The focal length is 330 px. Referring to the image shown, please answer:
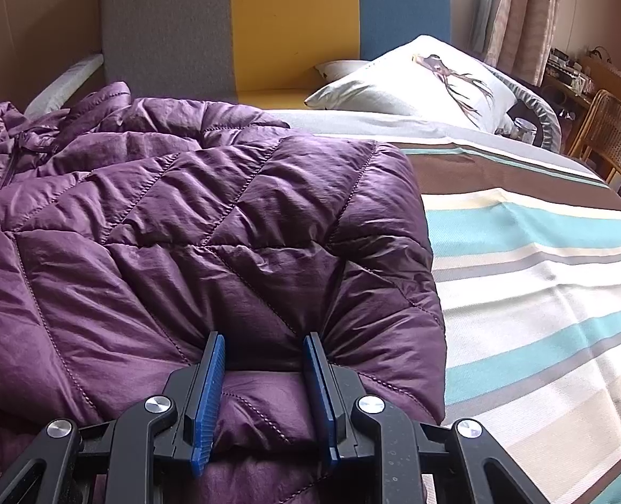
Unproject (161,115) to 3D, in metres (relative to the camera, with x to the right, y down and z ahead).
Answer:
(-0.105, -0.101, 0.207)

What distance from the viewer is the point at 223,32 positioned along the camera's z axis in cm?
74.8

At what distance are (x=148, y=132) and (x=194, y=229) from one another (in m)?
0.116

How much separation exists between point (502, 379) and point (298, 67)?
95.6 cm

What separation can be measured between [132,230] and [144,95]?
87.6 cm

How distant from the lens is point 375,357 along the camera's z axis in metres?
0.109

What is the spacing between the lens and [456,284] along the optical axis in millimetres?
173

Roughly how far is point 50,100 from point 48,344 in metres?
0.597

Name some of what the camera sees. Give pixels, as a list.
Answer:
- striped bedspread (559,291)

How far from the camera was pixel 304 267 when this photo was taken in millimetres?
127

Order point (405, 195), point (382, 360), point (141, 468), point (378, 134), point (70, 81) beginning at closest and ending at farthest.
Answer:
point (141, 468) → point (382, 360) → point (405, 195) → point (378, 134) → point (70, 81)

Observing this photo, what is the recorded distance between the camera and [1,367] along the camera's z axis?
70 mm

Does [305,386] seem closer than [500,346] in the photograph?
Yes

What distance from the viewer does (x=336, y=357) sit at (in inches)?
4.50

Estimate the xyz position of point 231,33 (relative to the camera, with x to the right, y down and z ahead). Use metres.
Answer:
(-0.196, -0.616, 0.757)

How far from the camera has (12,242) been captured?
0.348ft

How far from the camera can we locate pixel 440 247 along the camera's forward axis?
191 mm

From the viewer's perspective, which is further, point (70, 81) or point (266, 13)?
point (266, 13)
